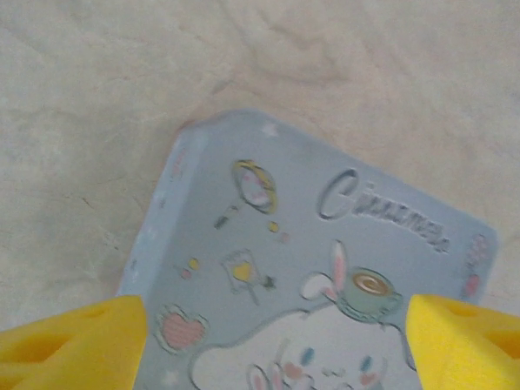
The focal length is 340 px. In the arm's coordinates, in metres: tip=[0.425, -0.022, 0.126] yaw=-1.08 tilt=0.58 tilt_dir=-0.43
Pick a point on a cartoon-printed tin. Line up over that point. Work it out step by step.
Cartoon-printed tin: pixel (281, 257)
Going straight down, the gripper lands at: (234, 275)
Gap right in the image: about 0.018 m
Gap up in the image: about 0.004 m
Image right, in the arm's axes = (cos(yaw), sin(yaw)) = (cos(-1.08), sin(-1.08)) = (0.471, -0.882)
Image up, in the arm's axes = (-sin(yaw), cos(yaw)) = (0.882, 0.471)
Move = gap right * image right + gap up * image up = 0.018 * (0.471, -0.882) + 0.004 * (0.882, 0.471) = (0.012, -0.014) m
New position = tip + move = (0.425, -0.022) + (0.012, -0.014) = (0.437, -0.036) m
Length of the move = sqrt(0.012^2 + (-0.014)^2) = 0.018 m
Lined up before the move (within 0.02 m)? 0.018 < 0.02, so yes
